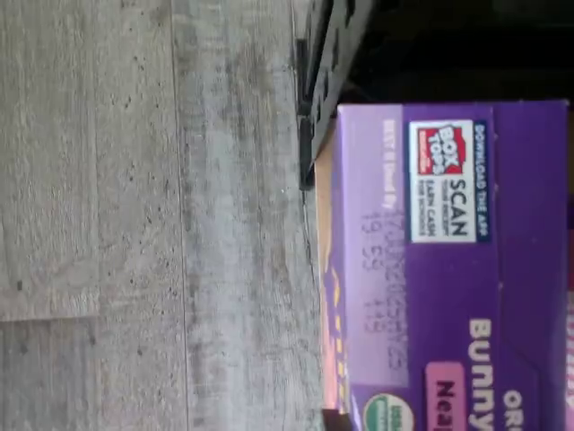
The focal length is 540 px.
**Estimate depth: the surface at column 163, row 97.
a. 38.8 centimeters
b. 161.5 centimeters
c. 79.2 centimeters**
a

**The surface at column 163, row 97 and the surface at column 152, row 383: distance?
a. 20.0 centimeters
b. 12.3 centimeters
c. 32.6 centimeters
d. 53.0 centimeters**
a

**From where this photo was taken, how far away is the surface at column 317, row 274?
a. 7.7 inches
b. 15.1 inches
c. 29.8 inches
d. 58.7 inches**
b

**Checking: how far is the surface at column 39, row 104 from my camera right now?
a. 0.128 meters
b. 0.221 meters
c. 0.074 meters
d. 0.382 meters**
d

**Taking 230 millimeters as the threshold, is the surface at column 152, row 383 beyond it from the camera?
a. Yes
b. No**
a

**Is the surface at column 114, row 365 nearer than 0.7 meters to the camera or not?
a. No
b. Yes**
b

